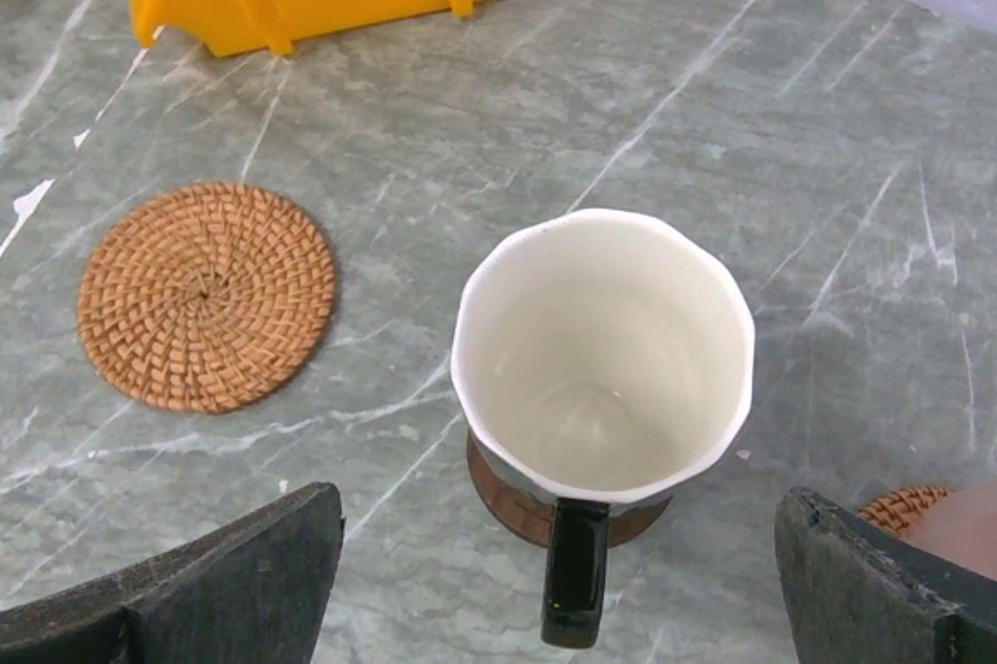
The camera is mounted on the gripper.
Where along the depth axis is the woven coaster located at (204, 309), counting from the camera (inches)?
12 in
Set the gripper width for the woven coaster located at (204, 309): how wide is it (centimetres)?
11 cm
